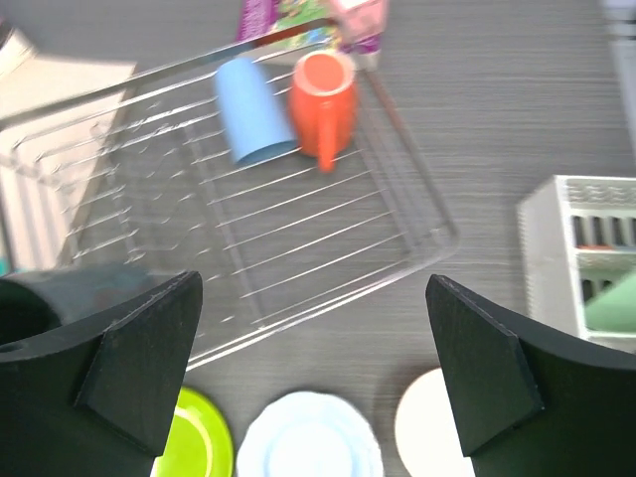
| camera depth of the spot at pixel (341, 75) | 16 inches |
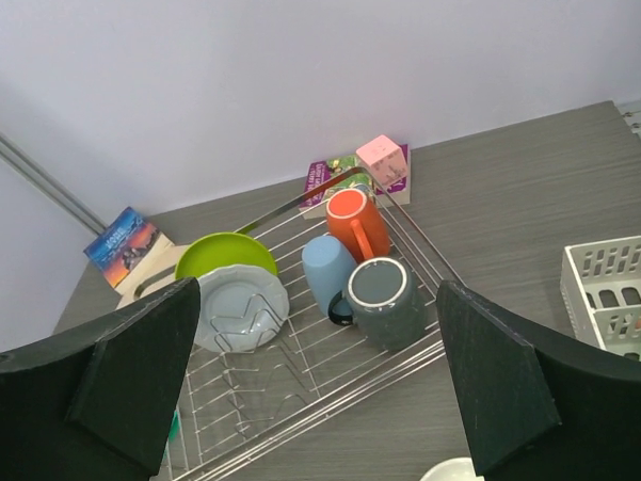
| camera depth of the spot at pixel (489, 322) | 4 inches |
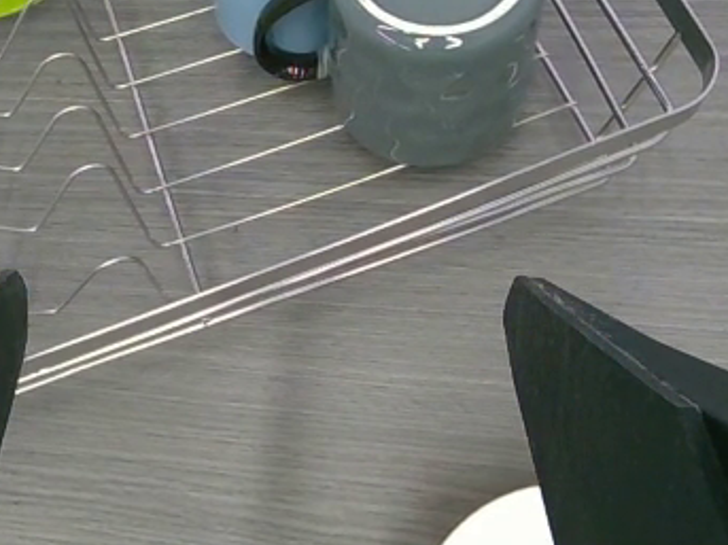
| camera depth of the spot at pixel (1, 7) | 17 inches |
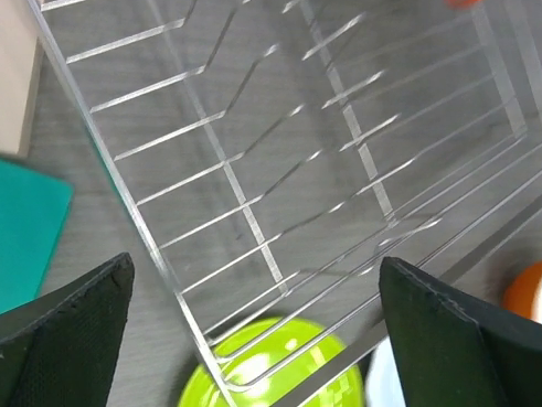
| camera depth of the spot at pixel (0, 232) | 10 inches |
